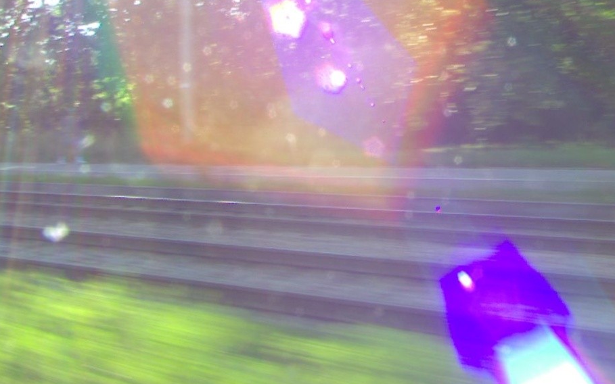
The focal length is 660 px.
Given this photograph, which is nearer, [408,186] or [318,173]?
[408,186]

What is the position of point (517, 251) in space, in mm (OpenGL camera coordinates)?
(2256, -624, -7001)

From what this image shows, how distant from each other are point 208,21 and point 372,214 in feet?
80.5

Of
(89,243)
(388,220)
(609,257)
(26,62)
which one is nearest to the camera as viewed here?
(609,257)

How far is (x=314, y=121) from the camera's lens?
24.9m

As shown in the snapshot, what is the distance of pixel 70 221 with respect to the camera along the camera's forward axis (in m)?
10.7

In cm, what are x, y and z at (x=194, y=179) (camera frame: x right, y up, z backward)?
(-248, 29, -1539)

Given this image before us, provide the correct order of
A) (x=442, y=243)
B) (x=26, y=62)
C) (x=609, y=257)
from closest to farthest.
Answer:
(x=609, y=257) → (x=442, y=243) → (x=26, y=62)

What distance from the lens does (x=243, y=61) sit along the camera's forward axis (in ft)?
128

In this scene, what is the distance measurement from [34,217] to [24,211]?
105 cm

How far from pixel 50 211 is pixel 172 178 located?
14.5ft

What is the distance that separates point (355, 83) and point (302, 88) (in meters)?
2.45

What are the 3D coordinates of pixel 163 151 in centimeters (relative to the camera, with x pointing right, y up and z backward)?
(-447, 126, -2160)

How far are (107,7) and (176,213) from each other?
73.7 feet

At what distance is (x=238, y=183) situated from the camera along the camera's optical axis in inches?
525

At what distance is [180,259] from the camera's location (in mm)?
7601

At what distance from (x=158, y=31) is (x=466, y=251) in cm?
2942

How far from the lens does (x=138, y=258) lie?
786 centimetres

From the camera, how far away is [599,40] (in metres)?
21.4

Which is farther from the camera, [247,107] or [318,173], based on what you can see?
[247,107]

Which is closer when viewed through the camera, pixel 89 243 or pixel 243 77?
pixel 89 243

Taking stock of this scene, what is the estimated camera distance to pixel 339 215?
33.5 ft

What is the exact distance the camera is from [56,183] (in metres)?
15.5
